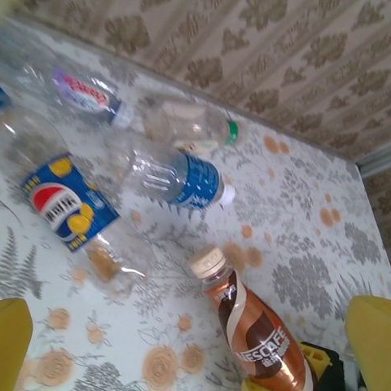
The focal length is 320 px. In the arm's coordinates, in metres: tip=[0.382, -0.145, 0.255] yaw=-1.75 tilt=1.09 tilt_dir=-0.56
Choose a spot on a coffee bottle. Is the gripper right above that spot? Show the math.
Coffee bottle: at (257, 334)
Going straight down, the gripper lands at: (26, 353)
Error right in the picture ≈ 0.167 m
Error up in the picture ≈ 0.014 m
Picture right, in the arm's axes = (cos(yaw), sin(yaw)) = (cos(-1.75), sin(-1.75)) = (-0.178, -0.984)
Picture up, in the arm's axes = (-sin(yaw), cos(yaw)) = (0.984, -0.178)
Move = error right * picture right + error up * picture up = 0.167 * (-0.178, -0.984) + 0.014 * (0.984, -0.178) = (-0.016, -0.167) m
Goal = tip + move = (0.382, -0.145) + (-0.016, -0.167) = (0.366, -0.312) m
Length of the move = sqrt((-0.016)^2 + (-0.167)^2) = 0.168 m
Lined up (within 0.02 m)? 0.168 >= 0.02, so no
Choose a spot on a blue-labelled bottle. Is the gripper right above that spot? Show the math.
Blue-labelled bottle: at (183, 180)
Going straight down, the gripper lands at: (26, 353)
Error right in the picture ≈ 0.118 m
Error up in the picture ≈ 0.177 m
Picture right, in the arm's axes = (cos(yaw), sin(yaw)) = (cos(-1.75), sin(-1.75)) = (-0.178, -0.984)
Picture up, in the arm's axes = (-sin(yaw), cos(yaw)) = (0.984, -0.178)
Move = error right * picture right + error up * picture up = 0.118 * (-0.178, -0.984) + 0.177 * (0.984, -0.178) = (0.153, -0.148) m
Goal = tip + move = (0.382, -0.145) + (0.153, -0.148) = (0.535, -0.293) m
Length of the move = sqrt(0.153^2 + (-0.148)^2) = 0.213 m
Lined up (within 0.02 m)? 0.213 >= 0.02, so no
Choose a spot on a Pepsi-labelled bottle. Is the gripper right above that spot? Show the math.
Pepsi-labelled bottle: at (69, 205)
Going straight down, the gripper lands at: (26, 353)
Error right in the picture ≈ 0.000 m
Error up in the picture ≈ 0.113 m
Picture right, in the arm's axes = (cos(yaw), sin(yaw)) = (cos(-1.75), sin(-1.75)) = (-0.178, -0.984)
Picture up, in the arm's axes = (-sin(yaw), cos(yaw)) = (0.984, -0.178)
Move = error right * picture right + error up * picture up = 0.000 * (-0.178, -0.984) + 0.113 * (0.984, -0.178) = (0.111, -0.020) m
Goal = tip + move = (0.382, -0.145) + (0.111, -0.020) = (0.493, -0.165) m
Length of the move = sqrt(0.111^2 + (-0.020)^2) = 0.113 m
Lined up (within 0.02 m)? 0.113 >= 0.02, so no
